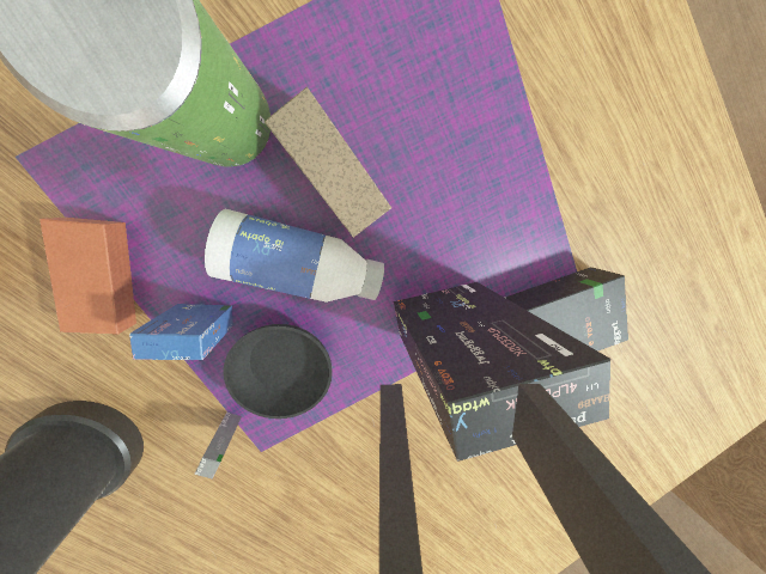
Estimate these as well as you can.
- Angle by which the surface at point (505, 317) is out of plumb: 0 degrees
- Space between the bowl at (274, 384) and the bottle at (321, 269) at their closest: 2.7 cm
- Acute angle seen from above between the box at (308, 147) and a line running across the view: 54 degrees
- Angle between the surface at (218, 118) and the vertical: 0 degrees
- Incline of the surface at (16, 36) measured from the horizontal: 0 degrees
